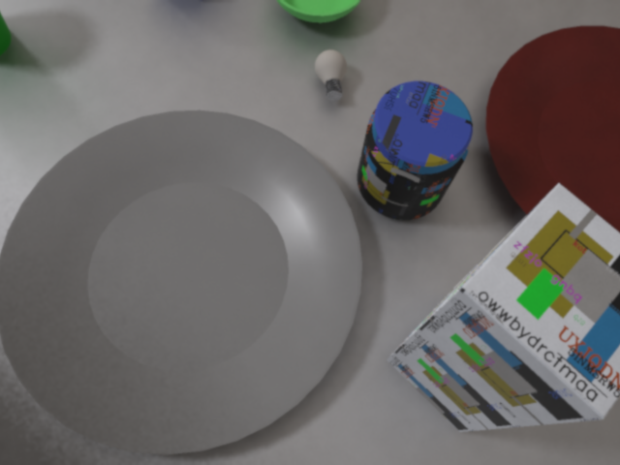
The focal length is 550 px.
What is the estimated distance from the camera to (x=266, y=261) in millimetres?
426

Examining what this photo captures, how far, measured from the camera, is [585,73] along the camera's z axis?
0.498 meters

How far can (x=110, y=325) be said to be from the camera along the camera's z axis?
0.406m

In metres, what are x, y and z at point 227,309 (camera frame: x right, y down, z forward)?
(-0.061, 0.057, 0.412)

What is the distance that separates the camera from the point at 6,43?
492mm

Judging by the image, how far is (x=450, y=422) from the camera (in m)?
0.387

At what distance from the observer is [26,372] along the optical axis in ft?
1.226

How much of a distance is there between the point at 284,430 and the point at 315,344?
6.3 centimetres

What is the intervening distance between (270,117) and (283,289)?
0.156 m

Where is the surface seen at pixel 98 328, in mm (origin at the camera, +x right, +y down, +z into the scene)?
(-153, 70, 404)

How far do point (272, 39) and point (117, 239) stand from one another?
23.1cm

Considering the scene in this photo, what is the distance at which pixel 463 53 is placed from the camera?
51.0 centimetres

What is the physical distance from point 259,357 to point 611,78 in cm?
41.0

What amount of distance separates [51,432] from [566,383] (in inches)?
13.19

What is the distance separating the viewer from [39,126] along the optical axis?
1.538 feet

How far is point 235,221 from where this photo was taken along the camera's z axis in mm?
438

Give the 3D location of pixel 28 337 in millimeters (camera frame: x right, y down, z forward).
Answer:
(-192, 72, 386)

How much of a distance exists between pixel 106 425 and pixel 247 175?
8.19 inches
